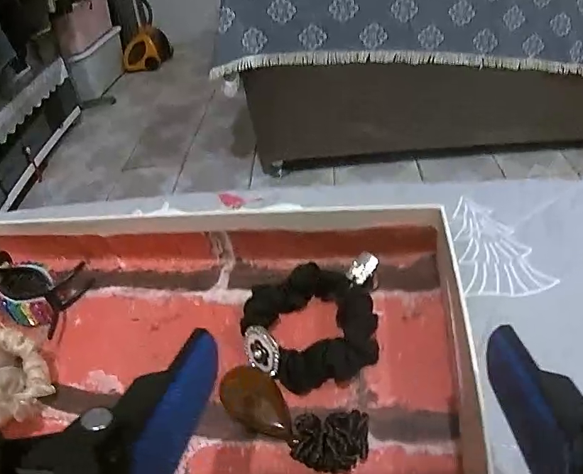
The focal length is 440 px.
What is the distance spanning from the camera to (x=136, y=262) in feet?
0.861

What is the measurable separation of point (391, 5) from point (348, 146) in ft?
1.736

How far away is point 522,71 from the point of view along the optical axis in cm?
123.5

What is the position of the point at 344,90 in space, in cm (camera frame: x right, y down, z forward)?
(16.4, -46.7, 134.0)

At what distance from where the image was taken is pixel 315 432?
160 mm

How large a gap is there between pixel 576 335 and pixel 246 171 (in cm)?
155.6

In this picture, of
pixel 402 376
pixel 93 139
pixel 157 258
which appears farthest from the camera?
pixel 93 139

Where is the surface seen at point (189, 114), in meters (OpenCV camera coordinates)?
(-0.531, -0.614, 2.131)

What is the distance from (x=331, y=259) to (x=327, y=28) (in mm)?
1140

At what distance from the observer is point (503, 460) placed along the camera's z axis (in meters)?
0.144

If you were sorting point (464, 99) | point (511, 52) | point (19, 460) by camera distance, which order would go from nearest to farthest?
point (19, 460) → point (511, 52) → point (464, 99)

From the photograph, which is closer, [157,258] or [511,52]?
[157,258]

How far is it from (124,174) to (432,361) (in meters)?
1.834

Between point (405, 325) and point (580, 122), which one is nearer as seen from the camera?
point (405, 325)

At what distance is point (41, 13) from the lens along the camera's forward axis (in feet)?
5.427

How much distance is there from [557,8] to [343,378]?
1427 millimetres

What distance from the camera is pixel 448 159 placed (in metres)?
1.543

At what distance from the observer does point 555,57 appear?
3.841ft

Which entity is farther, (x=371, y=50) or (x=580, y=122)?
(x=580, y=122)

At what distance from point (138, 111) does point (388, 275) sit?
92.83 inches

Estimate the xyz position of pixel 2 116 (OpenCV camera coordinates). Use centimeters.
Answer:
(-135.2, -51.6, 164.1)

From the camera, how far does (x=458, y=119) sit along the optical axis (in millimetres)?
1391

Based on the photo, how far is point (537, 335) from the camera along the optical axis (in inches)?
7.11
